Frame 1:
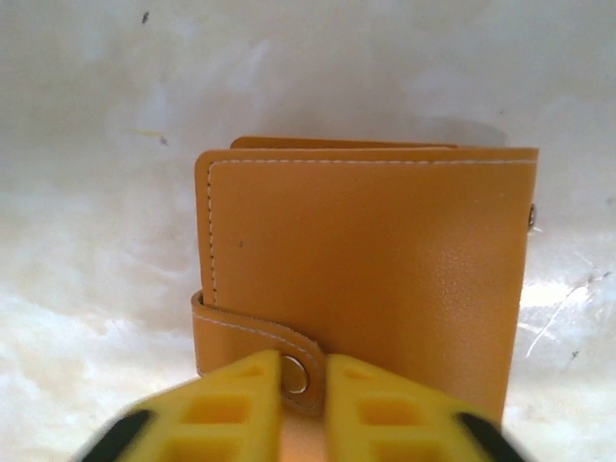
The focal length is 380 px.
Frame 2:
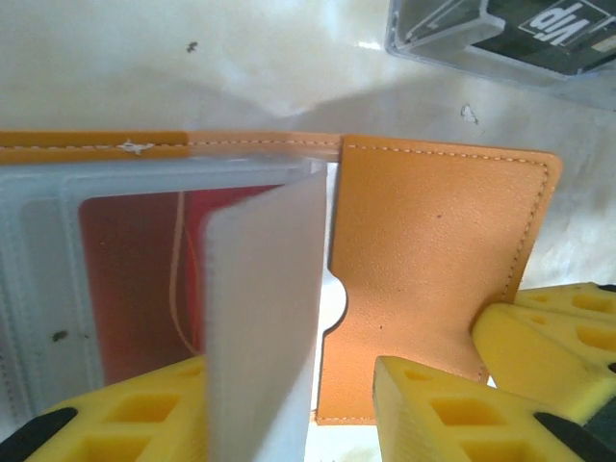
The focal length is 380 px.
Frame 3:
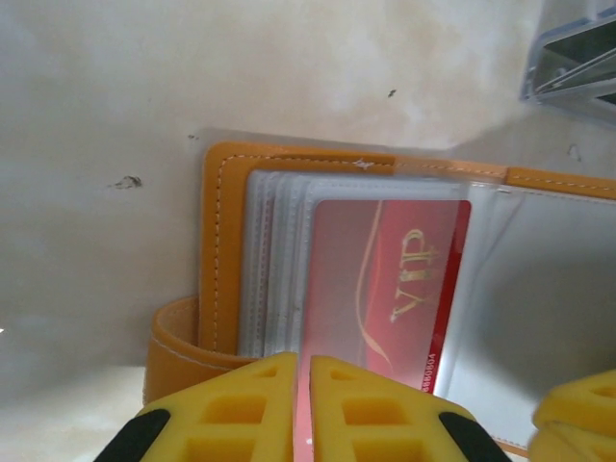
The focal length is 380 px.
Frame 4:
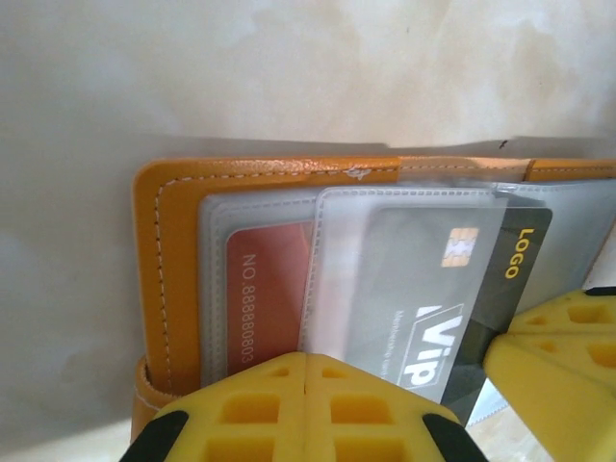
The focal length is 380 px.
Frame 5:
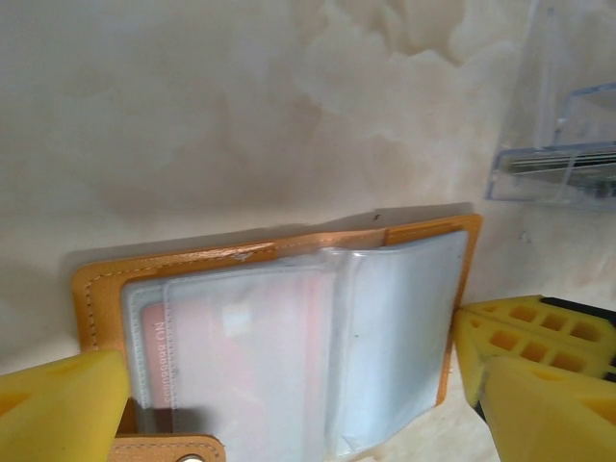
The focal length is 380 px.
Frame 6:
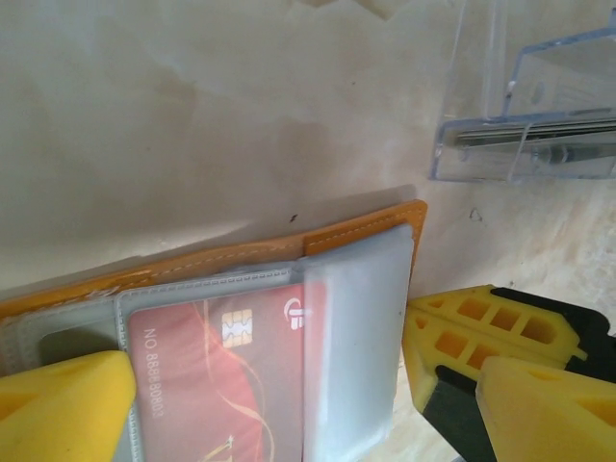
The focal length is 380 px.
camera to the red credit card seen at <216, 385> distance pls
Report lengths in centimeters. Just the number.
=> 10.4
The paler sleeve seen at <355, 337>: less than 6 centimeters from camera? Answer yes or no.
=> no
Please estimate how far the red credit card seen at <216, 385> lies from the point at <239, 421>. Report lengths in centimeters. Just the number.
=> 1.7
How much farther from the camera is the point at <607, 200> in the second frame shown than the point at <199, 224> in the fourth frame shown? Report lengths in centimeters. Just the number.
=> 17.1
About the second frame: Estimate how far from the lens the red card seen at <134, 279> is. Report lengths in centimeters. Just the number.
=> 8.7
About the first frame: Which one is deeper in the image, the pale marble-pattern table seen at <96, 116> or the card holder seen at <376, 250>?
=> pale marble-pattern table
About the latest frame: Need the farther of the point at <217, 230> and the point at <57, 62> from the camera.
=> point at <217, 230>
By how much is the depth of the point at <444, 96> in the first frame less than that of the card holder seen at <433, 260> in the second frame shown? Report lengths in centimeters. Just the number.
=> 2.3
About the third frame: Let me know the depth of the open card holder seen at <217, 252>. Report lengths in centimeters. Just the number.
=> 9.6
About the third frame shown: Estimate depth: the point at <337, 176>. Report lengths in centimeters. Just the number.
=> 9.8
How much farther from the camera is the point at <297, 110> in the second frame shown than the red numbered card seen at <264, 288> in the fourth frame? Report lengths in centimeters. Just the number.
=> 2.7
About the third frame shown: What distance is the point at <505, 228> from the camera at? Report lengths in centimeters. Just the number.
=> 12.5
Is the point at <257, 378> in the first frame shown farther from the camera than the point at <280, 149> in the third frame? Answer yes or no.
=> no
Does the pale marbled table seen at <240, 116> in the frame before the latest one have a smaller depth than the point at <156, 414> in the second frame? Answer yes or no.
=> no
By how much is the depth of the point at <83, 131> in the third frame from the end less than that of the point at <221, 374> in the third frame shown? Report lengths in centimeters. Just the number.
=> 2.4
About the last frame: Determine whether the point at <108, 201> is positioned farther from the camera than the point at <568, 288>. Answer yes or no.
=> no
